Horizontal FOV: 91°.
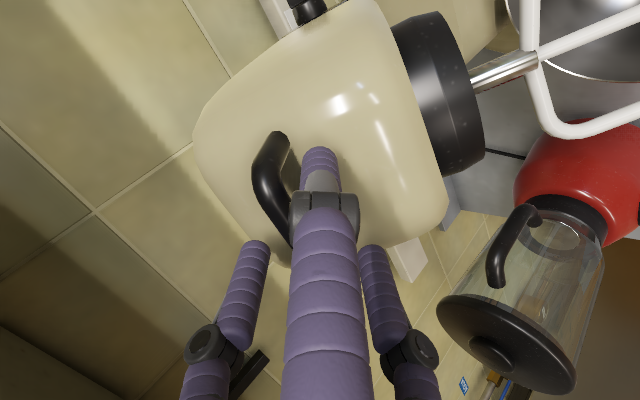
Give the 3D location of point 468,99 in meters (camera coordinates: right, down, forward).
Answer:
(0.066, -0.045, 0.139)

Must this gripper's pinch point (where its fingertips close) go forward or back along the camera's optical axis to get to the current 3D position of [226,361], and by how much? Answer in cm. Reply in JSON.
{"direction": "back", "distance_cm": 2.8}

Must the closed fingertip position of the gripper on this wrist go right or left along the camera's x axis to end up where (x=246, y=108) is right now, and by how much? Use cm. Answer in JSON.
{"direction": "left", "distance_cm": 3.1}

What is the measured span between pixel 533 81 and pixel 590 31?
0.03m

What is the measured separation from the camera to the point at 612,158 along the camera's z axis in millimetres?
405

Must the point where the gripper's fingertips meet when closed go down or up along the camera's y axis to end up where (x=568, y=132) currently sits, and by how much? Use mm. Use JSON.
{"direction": "up", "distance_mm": 56}

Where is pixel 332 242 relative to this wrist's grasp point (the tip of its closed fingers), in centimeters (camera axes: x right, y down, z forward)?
(0.4, -0.9, -6.9)

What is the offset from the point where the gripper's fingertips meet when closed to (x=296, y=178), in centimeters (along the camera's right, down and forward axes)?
(-0.9, -2.7, 1.0)

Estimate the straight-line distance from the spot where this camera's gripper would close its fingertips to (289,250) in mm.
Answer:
43

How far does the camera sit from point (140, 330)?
0.39 meters

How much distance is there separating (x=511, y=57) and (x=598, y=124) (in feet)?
0.22

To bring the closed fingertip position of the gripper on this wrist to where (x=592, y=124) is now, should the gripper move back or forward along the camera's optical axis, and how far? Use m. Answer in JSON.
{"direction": "forward", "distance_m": 0.047}

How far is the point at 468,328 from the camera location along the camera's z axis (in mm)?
369

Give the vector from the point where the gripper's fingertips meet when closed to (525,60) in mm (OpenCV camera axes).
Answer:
(106, -88, 29)

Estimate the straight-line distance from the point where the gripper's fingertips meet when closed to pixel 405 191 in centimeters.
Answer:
4.7

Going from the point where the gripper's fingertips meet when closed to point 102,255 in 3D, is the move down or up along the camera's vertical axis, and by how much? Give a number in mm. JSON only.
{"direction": "down", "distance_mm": 45}

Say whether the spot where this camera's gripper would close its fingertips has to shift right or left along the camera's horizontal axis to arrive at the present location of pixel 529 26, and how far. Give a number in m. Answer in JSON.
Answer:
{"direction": "right", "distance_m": 0.104}

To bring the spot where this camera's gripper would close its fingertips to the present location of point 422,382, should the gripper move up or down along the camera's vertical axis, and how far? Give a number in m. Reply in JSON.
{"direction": "down", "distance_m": 0.038}

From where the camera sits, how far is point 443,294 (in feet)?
2.73
